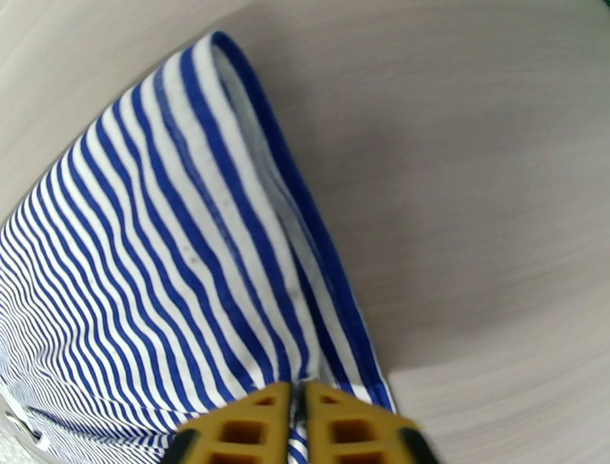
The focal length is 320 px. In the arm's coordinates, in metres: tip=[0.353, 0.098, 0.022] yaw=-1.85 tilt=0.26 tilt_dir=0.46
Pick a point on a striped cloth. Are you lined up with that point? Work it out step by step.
Striped cloth: pixel (172, 276)
Where the gripper would land: (316, 374)
Gap right in the picture ~ -0.045 m
Gap up in the picture ~ 0.034 m
Picture right, in the arm's axes = (cos(yaw), sin(yaw)) = (cos(-1.85), sin(-1.85)) = (-0.276, -0.961)
Picture up, in the arm's axes = (-sin(yaw), cos(yaw)) = (0.961, -0.276)
Move = gap right * picture right + gap up * picture up = -0.045 * (-0.276, -0.961) + 0.034 * (0.961, -0.276) = (0.045, 0.034) m
New position = tip + move = (0.353, 0.098) + (0.045, 0.034) = (0.398, 0.132) m
Length of the move = sqrt(0.045**2 + 0.034**2) = 0.056 m
Lined up (within 0.02 m)? 0.056 >= 0.02, so no
